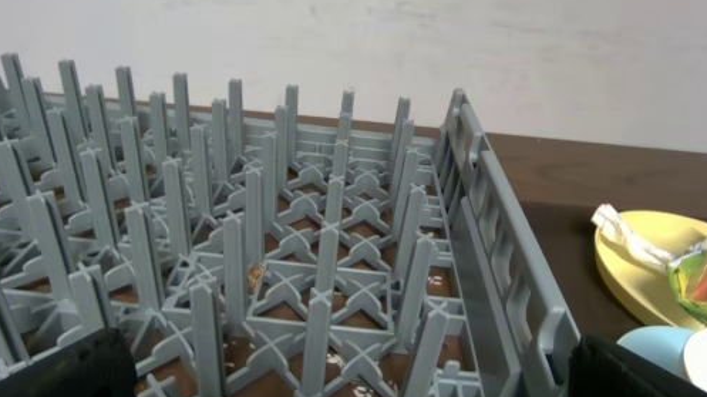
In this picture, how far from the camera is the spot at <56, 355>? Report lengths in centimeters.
Looks like 7.8 cm.
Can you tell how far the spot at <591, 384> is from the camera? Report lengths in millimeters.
Depth: 89 mm.
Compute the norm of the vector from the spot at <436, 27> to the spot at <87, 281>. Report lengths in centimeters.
Around 47.7 cm.
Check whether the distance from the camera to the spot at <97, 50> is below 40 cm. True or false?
false
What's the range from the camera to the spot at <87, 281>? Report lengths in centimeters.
I'd estimate 20.2 cm.
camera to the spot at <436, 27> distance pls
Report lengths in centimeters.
Looks like 55.2 cm.
